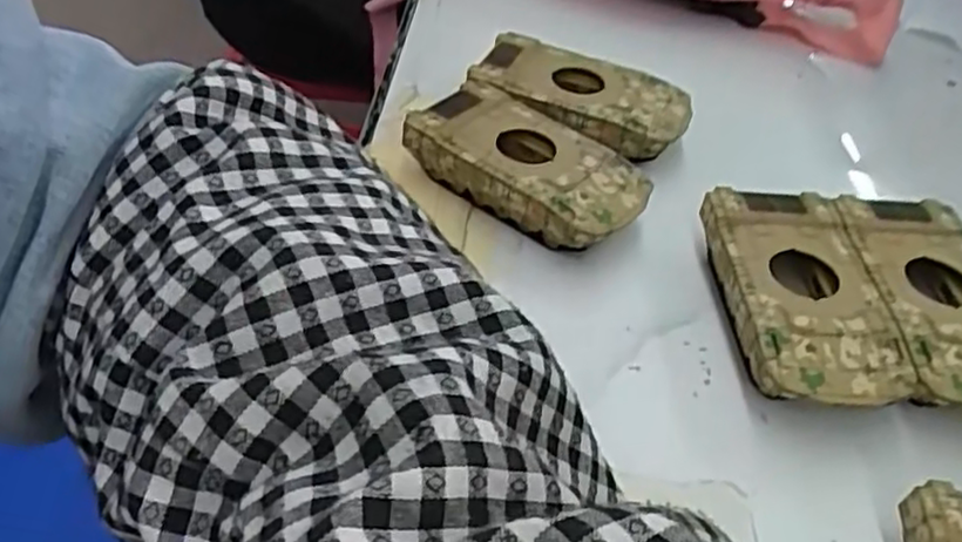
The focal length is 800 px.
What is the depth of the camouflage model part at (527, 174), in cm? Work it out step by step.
Endpoints: (418, 109), (624, 227)
True size ≈ 9.7 cm
Apparent size = sqrt((624 - 418)^2 + (227 - 109)^2) = 237 px
Depth = focal length * true size / apparent size = 800 * 9.7 / 237 = 32.7 cm
